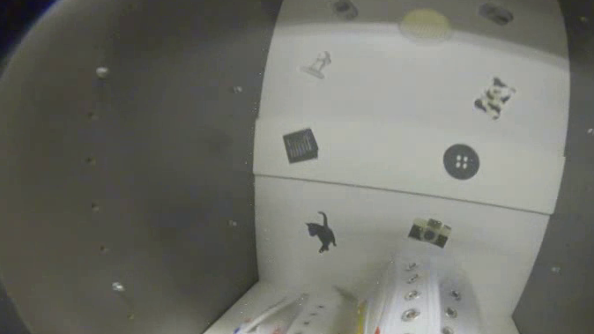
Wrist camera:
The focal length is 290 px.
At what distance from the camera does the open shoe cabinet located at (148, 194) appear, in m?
0.196 m.
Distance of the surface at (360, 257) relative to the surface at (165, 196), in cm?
21.4 cm.
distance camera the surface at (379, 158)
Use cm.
28.3 cm.
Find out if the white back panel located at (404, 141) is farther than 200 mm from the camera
Yes.
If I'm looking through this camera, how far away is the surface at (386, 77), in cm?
27.8 cm.
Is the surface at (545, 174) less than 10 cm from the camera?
No.
